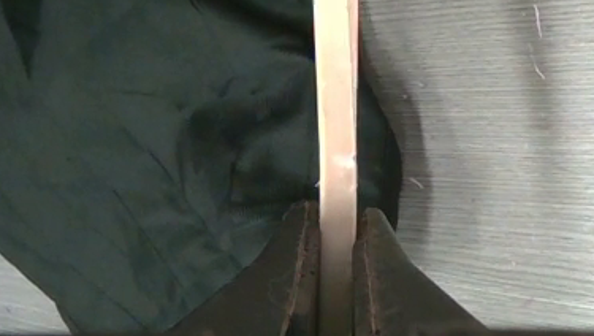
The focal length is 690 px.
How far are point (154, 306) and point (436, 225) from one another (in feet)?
0.75

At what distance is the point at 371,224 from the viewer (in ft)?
0.41

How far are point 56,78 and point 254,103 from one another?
0.19 m

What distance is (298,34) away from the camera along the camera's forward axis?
0.37m

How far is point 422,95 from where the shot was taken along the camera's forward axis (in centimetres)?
38.3

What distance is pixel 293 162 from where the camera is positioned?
0.36 meters

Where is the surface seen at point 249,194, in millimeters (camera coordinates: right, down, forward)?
(-24, 13, 359)

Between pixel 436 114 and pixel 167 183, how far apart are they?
0.20 m

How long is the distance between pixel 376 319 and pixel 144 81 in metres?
0.39

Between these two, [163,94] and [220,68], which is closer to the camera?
[220,68]

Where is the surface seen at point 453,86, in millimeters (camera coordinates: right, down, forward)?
(87, -45, 372)

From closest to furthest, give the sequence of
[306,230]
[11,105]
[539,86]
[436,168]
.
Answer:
[306,230], [539,86], [436,168], [11,105]

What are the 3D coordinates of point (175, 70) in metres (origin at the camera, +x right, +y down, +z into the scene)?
(-0.075, -0.061, 0.432)

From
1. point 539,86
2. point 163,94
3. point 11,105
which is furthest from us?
point 11,105

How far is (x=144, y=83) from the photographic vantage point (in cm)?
45.5

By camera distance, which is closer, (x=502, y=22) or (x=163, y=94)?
(x=502, y=22)

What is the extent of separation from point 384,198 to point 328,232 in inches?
9.81

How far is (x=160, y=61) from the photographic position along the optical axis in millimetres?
436

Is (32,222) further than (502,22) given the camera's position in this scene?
Yes

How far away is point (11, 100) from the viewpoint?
1.768 feet

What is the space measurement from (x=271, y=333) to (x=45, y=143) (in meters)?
0.49

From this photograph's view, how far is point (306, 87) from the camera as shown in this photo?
14.27 inches

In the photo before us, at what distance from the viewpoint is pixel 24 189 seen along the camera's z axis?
0.56 m
